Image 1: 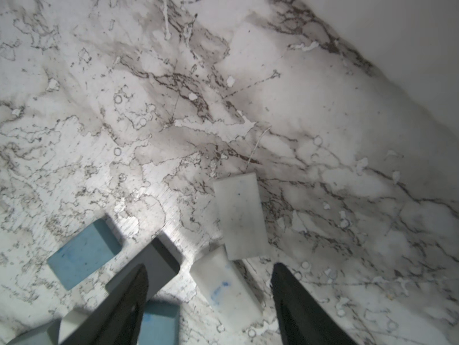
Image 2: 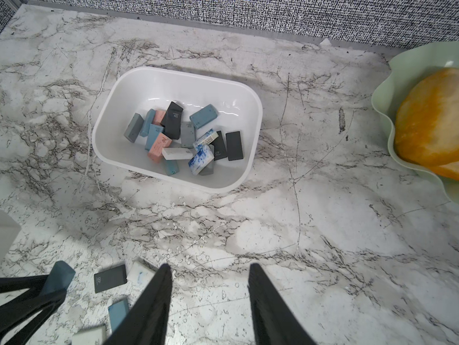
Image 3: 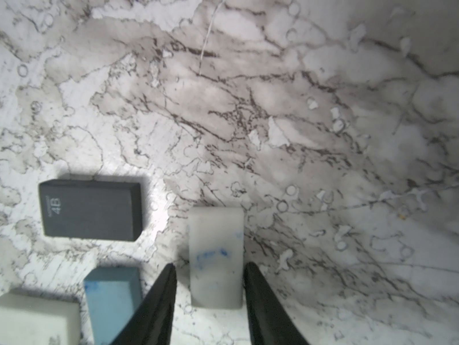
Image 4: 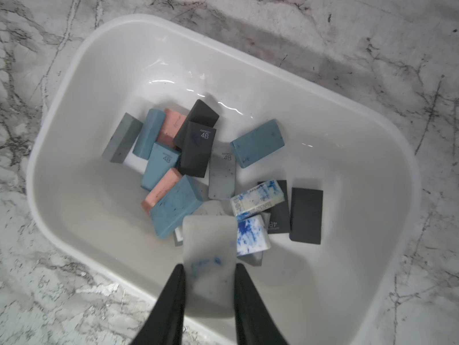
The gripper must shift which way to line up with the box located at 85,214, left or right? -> left
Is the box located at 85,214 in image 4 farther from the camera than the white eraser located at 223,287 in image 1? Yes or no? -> yes
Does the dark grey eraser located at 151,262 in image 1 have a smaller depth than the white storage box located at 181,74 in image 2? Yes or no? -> yes
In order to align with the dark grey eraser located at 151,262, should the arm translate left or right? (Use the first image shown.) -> left
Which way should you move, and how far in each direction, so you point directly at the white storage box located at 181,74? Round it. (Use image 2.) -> 2 in left, then 3 in up
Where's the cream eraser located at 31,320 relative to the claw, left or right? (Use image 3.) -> left
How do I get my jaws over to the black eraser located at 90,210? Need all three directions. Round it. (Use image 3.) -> 2 in left, then 1 in up, then 0 in forward
